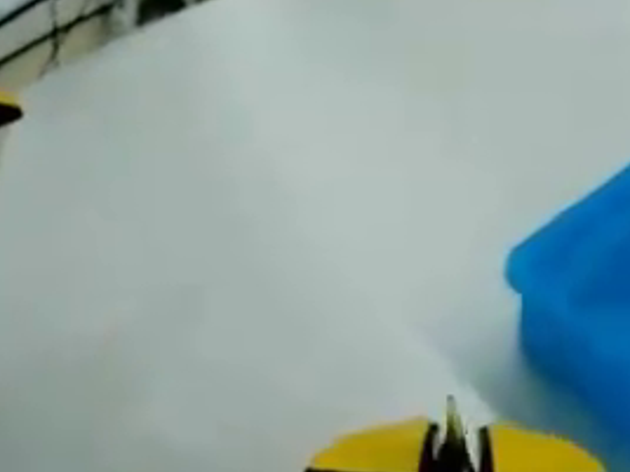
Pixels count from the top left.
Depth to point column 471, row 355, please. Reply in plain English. The distance between the camera and point column 471, row 355 comes out to 20.3 centimetres.
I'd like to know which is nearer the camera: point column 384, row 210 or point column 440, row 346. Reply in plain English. Between point column 384, row 210 and point column 440, row 346, the one more in the foreground is point column 440, row 346.
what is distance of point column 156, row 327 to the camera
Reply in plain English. In this image, the depth of point column 156, row 327 is roughly 25.6 centimetres.
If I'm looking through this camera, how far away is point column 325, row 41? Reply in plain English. From where the picture was taken, point column 325, row 41 is about 46.3 centimetres away.
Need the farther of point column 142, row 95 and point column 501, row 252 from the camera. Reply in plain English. As for point column 142, row 95 and point column 501, row 252, the farther away is point column 142, row 95.
